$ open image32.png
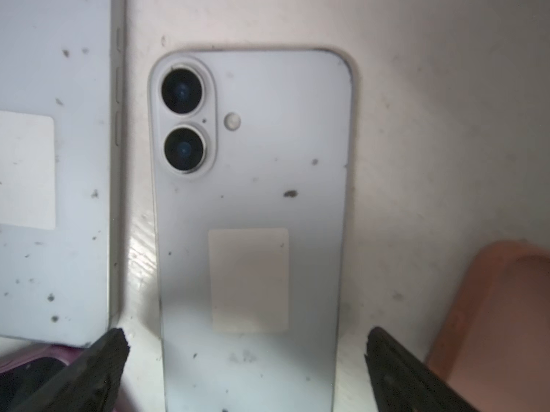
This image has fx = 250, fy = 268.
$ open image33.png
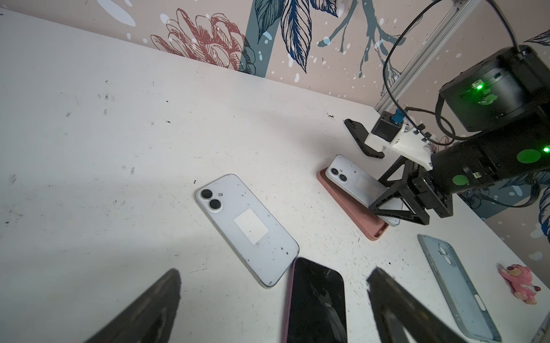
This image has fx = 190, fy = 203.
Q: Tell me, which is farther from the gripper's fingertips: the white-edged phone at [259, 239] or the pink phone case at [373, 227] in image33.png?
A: The pink phone case.
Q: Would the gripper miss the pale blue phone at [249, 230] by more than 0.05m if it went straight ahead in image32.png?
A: No.
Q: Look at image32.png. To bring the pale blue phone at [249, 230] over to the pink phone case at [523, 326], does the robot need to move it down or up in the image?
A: Down.
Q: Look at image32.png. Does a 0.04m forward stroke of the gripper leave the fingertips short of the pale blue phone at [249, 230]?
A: No.
